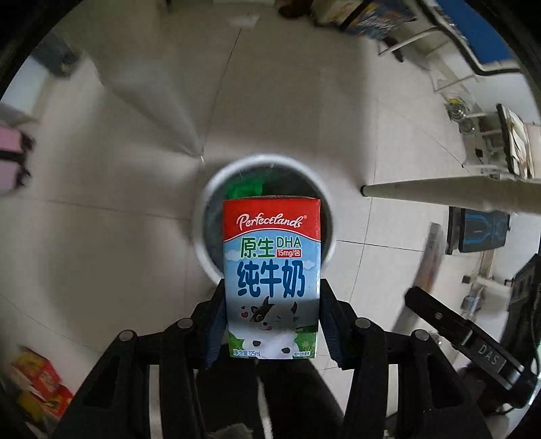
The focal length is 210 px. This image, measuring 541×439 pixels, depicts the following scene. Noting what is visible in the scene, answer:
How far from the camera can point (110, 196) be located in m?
0.346

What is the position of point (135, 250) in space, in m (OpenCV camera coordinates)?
(-0.284, 0.037, 0.376)

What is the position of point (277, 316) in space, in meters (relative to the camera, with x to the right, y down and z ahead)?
(0.003, 0.041, 0.098)

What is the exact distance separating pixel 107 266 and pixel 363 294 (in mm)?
645

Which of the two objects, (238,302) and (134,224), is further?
(134,224)

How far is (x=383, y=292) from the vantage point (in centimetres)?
54.4

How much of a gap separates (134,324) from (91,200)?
0.301m

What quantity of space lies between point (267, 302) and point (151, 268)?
1.268 feet

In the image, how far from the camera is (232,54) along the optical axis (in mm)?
355

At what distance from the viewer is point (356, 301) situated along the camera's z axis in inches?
20.46

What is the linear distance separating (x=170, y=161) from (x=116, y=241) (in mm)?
206

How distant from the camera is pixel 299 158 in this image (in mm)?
430

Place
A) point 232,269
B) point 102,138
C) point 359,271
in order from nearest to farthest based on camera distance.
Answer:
point 232,269, point 102,138, point 359,271

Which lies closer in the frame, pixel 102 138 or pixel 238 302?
pixel 238 302

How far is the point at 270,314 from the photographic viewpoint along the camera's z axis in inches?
3.85

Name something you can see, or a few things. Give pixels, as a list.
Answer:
- table leg (439, 194)
- round white bin (206, 216)

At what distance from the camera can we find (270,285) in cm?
9.6

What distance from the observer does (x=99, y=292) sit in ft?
1.182
